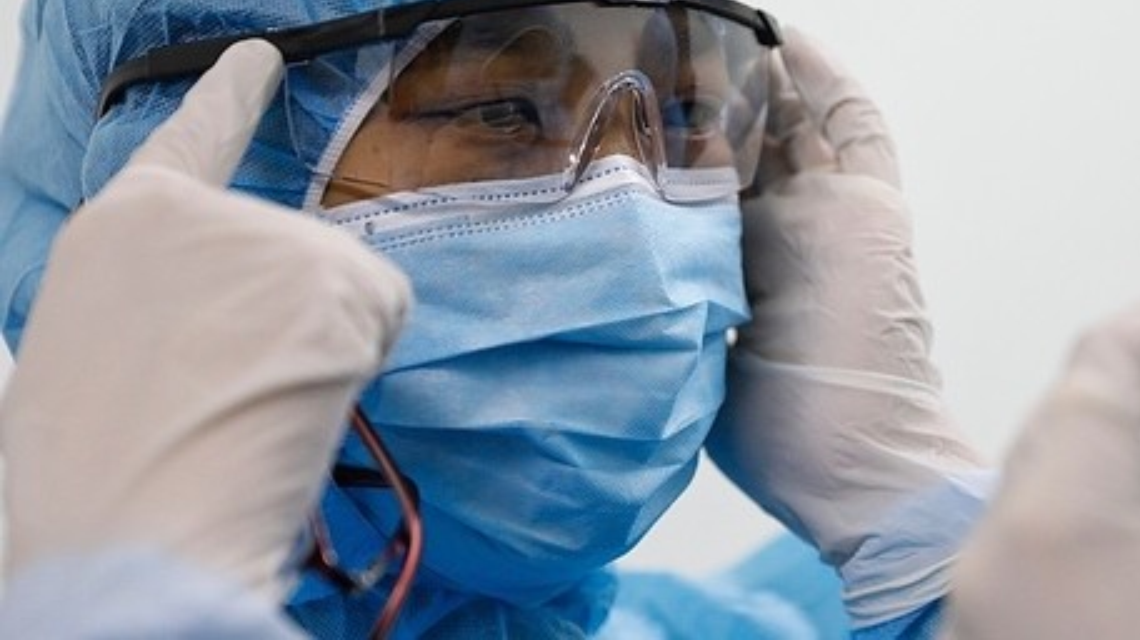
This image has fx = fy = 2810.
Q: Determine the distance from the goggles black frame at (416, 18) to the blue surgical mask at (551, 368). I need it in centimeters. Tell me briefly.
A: Around 10.7 centimeters, point to point.
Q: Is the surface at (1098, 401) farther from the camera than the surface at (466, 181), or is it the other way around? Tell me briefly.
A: The surface at (466, 181) is further away.
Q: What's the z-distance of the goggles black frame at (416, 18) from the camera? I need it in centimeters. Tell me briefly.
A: 79.8 centimeters.
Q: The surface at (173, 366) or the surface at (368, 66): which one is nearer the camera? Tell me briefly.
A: Should be the surface at (173, 366).
